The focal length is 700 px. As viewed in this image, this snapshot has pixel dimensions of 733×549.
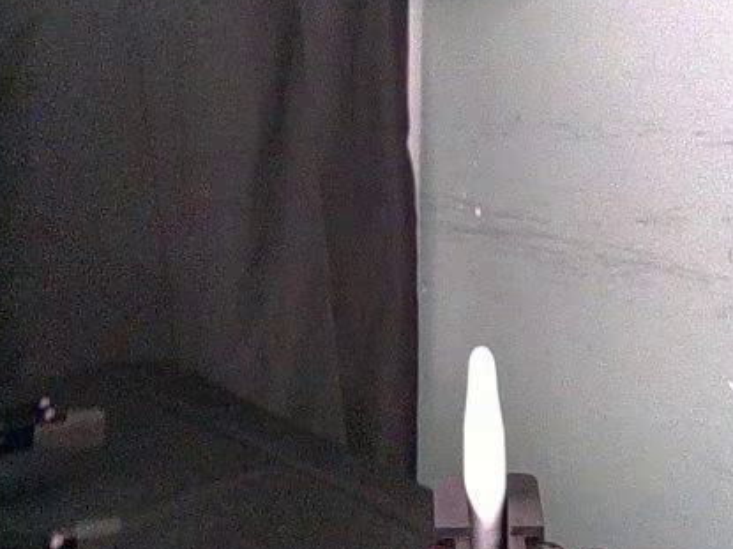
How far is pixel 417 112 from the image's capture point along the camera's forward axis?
895 mm

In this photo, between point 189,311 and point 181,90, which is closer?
point 181,90

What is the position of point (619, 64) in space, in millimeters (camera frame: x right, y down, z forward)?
(264, -220, 694)

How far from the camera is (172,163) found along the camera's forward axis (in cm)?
82.7

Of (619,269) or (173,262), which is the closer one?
(619,269)

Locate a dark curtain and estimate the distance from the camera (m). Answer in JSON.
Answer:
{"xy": [138, 127], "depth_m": 0.799}

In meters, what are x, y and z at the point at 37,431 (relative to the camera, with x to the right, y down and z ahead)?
(-0.175, 0.084, 0.395)

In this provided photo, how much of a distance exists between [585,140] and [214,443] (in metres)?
0.486

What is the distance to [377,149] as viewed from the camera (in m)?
0.880

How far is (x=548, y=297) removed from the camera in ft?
2.622

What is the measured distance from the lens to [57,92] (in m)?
0.751

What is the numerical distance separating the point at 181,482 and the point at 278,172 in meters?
0.417

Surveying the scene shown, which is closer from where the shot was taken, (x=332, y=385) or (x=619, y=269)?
(x=619, y=269)

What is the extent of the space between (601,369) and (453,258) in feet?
0.784

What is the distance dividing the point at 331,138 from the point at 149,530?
1.690ft

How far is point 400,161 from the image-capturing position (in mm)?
887

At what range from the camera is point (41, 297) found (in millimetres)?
798

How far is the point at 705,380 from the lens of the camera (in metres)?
0.679
